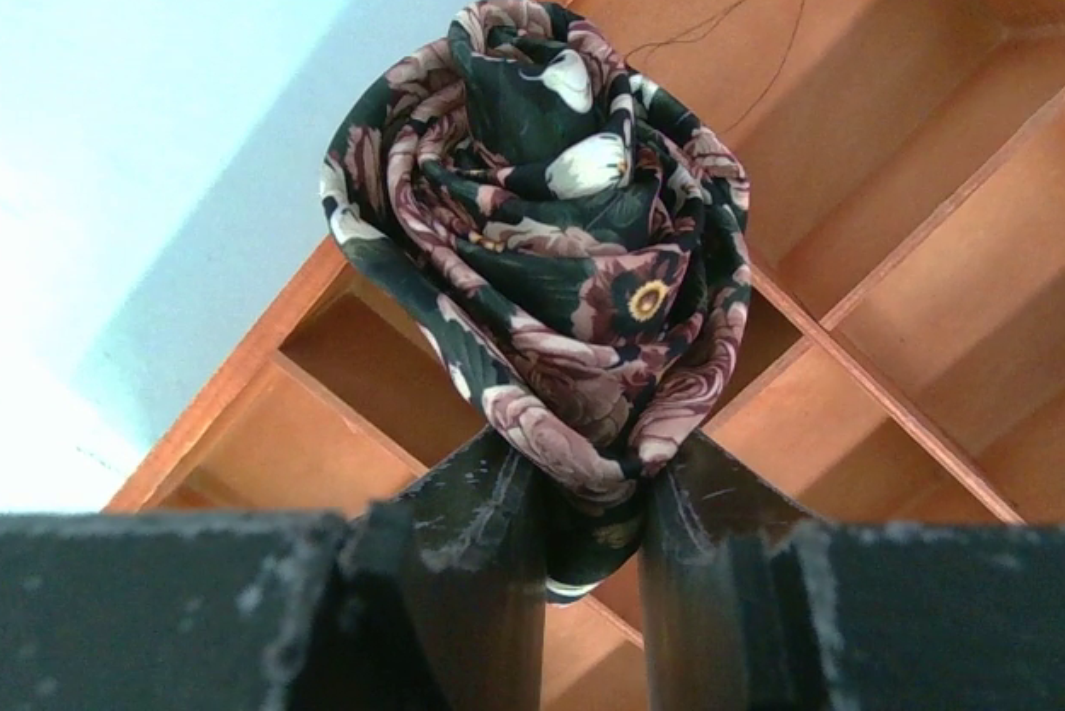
Query: If you stood where the camera is, facing the same way, which way, right or left, would you turn your head to look straight at the wooden box at (1026, 348)?
Options: left | right
Result: right
Query: Say the wooden box at (1026, 348) is blown leftward. Does it drift toward the middle or the edge of the image?
Options: the middle | the edge
Result: the middle
